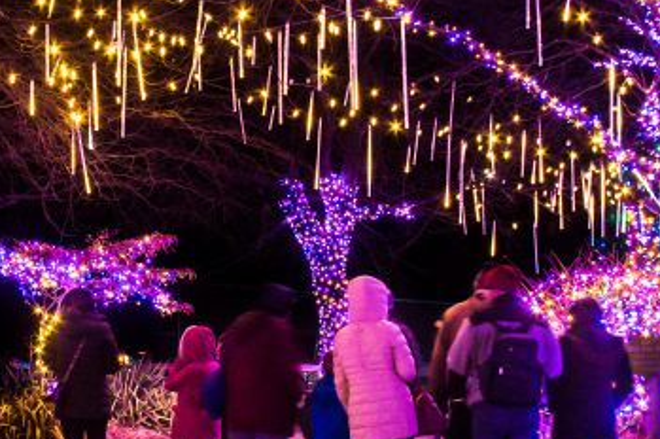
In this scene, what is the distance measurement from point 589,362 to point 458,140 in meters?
18.8

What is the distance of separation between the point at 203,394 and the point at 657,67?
273 inches

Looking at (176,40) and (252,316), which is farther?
(176,40)

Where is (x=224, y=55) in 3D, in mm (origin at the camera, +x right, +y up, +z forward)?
(-1709, 2645, 23349)

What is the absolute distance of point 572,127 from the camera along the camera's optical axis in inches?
761

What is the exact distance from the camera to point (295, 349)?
9730mm

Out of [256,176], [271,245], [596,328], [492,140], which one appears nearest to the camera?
[596,328]

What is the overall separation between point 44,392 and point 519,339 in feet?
30.9

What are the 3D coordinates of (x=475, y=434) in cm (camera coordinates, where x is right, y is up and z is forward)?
(92, -136, 907)

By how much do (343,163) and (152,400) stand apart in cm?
1170

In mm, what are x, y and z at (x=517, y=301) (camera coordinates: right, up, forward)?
(1201, -528, 9158)

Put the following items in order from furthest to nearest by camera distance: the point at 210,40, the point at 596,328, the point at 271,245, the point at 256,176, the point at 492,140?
the point at 271,245
the point at 256,176
the point at 210,40
the point at 492,140
the point at 596,328

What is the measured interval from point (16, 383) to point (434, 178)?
14.1 meters

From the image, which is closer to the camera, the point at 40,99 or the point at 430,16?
the point at 40,99

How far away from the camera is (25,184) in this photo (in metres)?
27.7

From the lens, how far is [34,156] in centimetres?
2129

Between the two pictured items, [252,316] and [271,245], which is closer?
[252,316]

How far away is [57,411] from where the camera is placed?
11.1 m

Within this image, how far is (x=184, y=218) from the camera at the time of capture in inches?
1265

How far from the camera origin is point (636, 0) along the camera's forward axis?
14.3 meters

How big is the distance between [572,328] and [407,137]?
61.8ft

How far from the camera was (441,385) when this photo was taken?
998 centimetres

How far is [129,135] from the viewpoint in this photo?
2175cm
